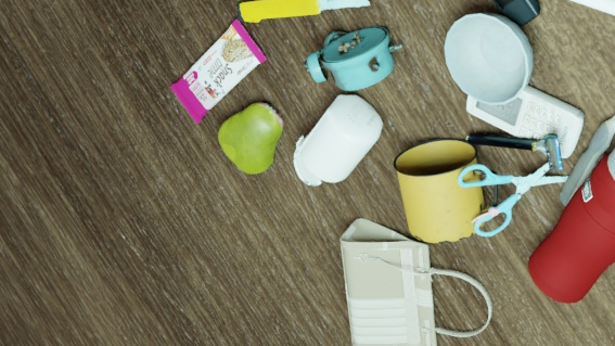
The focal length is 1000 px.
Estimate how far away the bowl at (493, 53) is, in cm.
109.9
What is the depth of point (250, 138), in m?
1.355
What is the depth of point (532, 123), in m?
1.123
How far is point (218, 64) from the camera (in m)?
1.398
